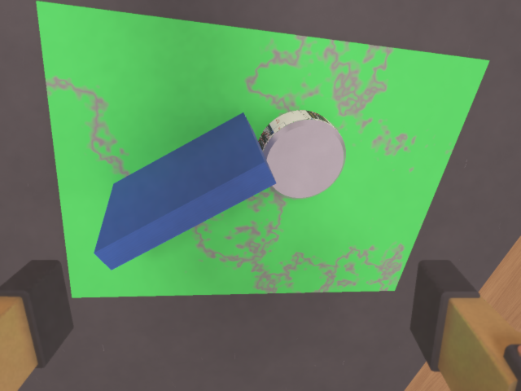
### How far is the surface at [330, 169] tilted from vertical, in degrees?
90 degrees.

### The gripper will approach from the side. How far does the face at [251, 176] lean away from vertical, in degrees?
90 degrees.

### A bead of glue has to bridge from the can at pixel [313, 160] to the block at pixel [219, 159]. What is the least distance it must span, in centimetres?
0.8 centimetres.

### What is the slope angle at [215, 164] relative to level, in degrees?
90 degrees.

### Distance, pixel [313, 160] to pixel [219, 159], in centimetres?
10.0 centimetres.

